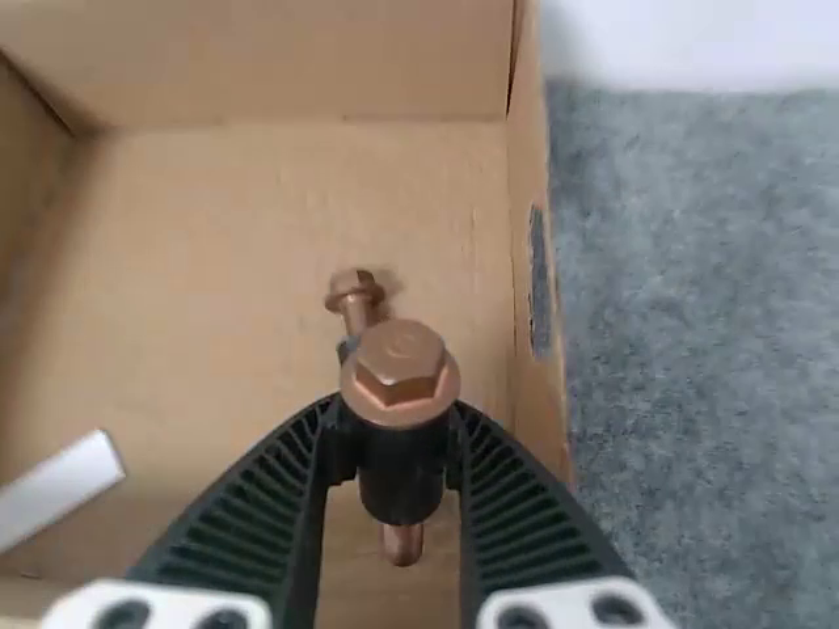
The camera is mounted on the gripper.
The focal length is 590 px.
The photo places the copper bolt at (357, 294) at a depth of 20 centimetres.
